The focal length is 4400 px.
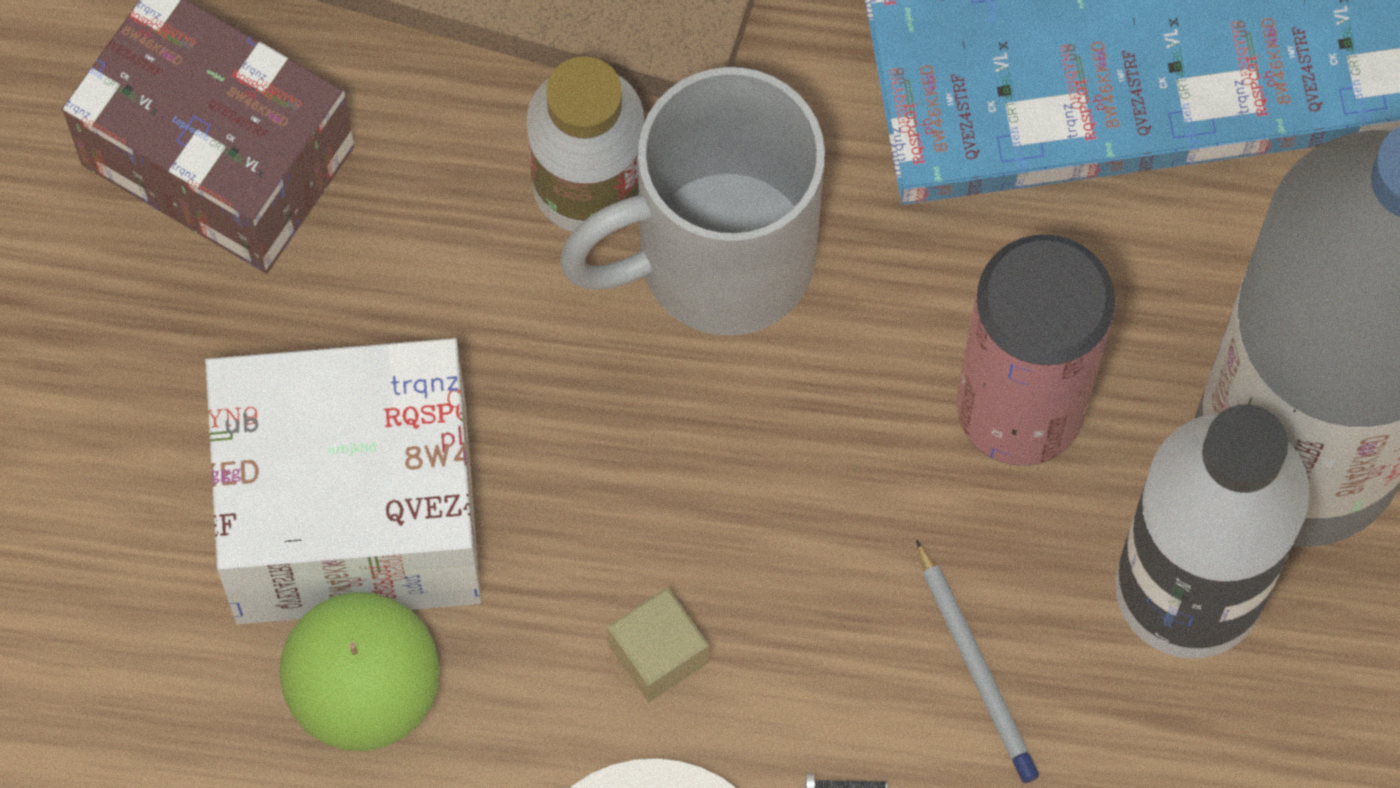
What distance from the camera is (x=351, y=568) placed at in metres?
1.711

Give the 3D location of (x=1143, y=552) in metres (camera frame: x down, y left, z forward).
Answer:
(0.061, -0.171, 1.693)

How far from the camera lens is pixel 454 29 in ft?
6.043

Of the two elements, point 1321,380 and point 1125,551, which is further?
point 1125,551

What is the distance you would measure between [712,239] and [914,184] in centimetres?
13.7

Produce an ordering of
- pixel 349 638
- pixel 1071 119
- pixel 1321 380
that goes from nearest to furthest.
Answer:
pixel 1321 380 < pixel 349 638 < pixel 1071 119

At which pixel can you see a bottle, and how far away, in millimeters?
[1211,532], 1635 millimeters

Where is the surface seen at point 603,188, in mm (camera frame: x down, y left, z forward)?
(-83, 39, 1780)

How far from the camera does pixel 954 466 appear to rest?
5.888 feet

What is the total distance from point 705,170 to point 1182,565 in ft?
0.946

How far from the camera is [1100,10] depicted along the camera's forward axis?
1.840 m

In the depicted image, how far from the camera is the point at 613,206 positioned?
172.8 centimetres

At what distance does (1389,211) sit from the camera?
1515 mm

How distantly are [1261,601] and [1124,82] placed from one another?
9.48 inches

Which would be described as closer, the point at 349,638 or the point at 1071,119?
the point at 349,638

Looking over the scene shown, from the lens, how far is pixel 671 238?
1.729 metres

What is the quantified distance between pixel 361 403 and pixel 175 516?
0.115m

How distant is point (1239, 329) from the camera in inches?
64.95
